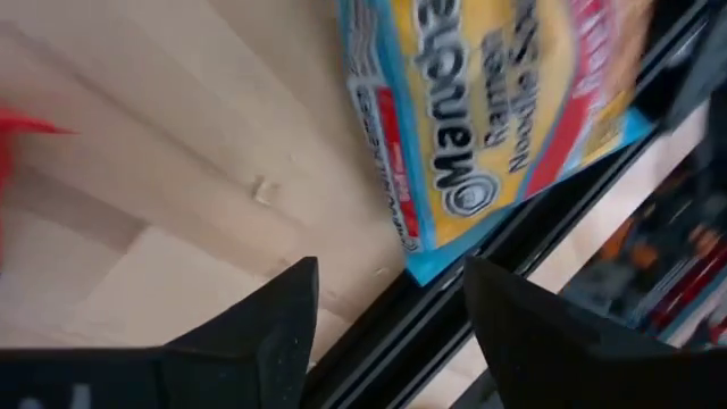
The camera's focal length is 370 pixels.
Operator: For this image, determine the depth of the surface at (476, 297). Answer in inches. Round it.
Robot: approximately 4 in
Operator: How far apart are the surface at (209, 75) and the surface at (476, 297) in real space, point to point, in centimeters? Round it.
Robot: approximately 10 cm
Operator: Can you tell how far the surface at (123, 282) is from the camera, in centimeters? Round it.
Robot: approximately 13 cm
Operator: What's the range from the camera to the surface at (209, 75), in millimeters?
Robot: approximately 112 mm
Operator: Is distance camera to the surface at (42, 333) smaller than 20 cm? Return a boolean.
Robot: true
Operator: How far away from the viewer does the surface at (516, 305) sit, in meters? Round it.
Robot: approximately 0.08 m
